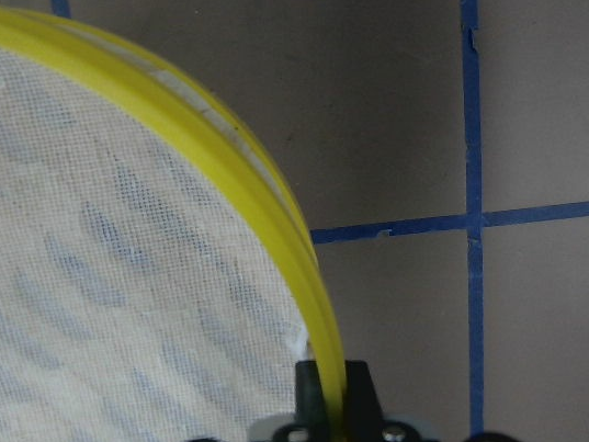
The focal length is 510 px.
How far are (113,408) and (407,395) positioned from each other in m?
0.249

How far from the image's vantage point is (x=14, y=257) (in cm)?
16.0

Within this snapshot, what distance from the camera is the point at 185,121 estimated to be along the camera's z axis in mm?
115

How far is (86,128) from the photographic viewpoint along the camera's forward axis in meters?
0.142

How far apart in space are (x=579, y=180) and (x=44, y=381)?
0.319 meters

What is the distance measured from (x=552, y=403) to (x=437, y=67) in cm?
25.5

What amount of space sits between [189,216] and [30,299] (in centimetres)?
6.0

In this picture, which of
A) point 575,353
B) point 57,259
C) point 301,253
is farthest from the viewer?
point 575,353

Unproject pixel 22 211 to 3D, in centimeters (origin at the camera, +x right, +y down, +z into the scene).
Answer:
(-8.3, -0.3, 15.4)

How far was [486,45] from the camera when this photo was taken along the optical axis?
303 millimetres

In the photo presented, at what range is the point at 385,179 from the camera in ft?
1.063

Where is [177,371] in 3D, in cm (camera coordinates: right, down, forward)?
(-3.9, 5.0, 17.0)

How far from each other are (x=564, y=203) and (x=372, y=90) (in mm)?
147

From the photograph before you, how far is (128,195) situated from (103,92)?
0.150 ft

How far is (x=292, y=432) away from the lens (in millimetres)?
115

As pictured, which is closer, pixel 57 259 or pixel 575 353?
pixel 57 259

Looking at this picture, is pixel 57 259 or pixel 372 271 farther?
pixel 372 271

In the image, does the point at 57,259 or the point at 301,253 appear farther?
the point at 57,259

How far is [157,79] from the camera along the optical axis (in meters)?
0.117

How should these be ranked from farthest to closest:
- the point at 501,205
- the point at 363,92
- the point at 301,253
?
1. the point at 501,205
2. the point at 363,92
3. the point at 301,253

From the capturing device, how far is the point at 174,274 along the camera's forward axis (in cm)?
16.1

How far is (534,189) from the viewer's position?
0.328 meters

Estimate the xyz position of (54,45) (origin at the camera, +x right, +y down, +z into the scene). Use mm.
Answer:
(-52, -38, 109)
